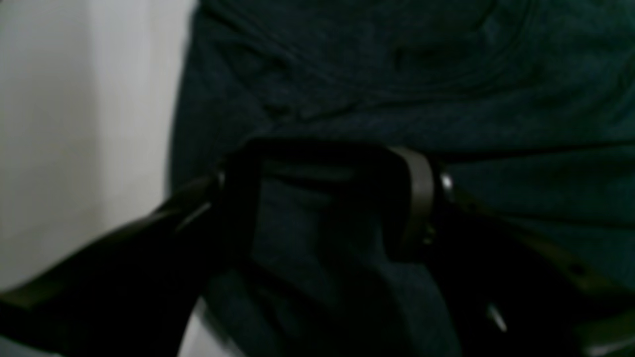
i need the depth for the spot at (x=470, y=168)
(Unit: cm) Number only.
13.0
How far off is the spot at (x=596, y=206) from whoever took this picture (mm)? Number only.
133
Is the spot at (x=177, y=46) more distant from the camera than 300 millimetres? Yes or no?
no
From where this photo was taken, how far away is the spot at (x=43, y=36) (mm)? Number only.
117
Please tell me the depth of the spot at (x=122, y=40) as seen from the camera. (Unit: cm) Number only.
12.2
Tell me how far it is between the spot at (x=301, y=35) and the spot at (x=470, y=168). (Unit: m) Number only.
0.101
